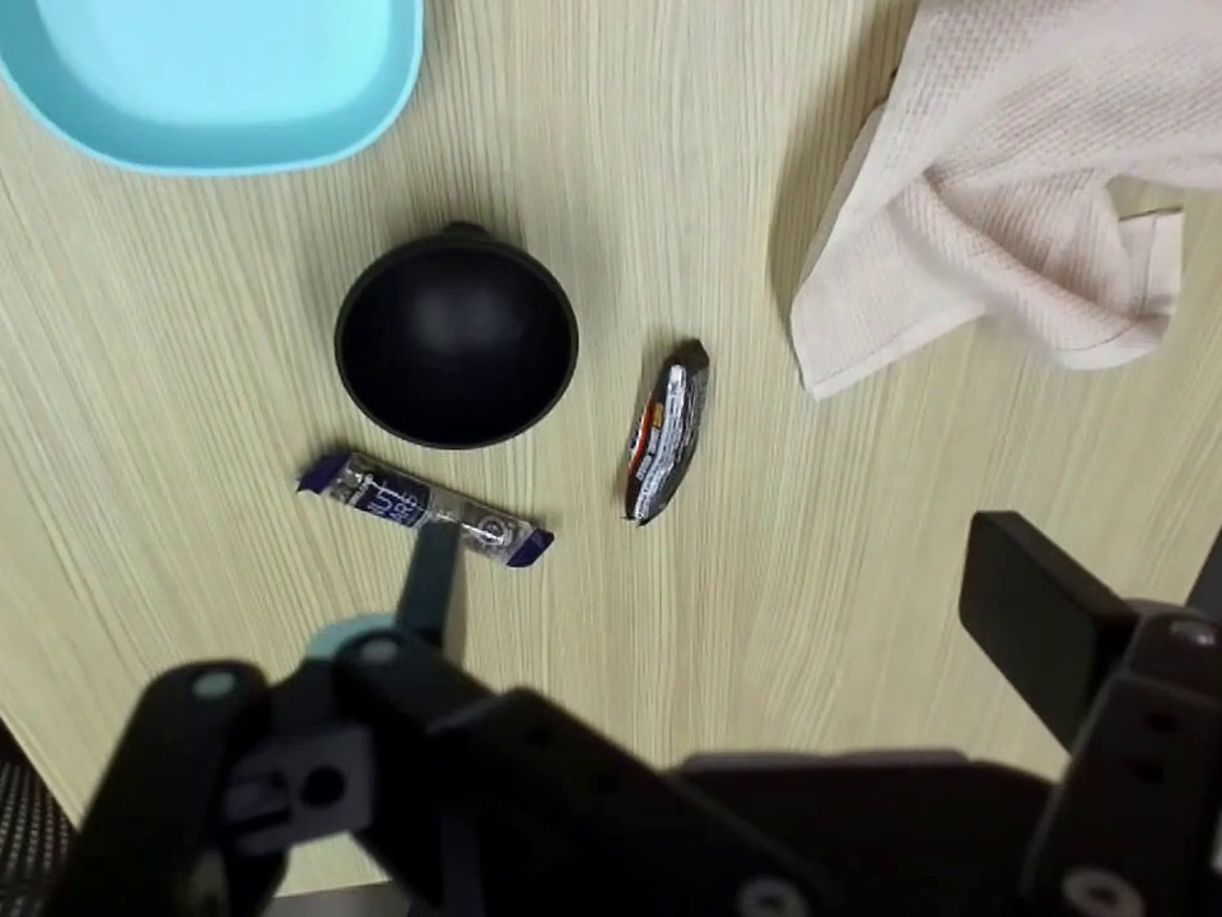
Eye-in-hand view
The table lies at roughly 525 mm from the camera.
A gripper closing on the dark wrapper needs an opening of about 38 mm.
The pink towel has a depth from the camera of 496 mm.
Measured from the camera, the closer of the blue plate and the dark wrapper is the blue plate.
Between the dark wrapper seen at (667, 434) and the table seen at (98, 381), the distance is 328 mm.
Along the camera's viewing axis, the nut bar is 563 mm out.
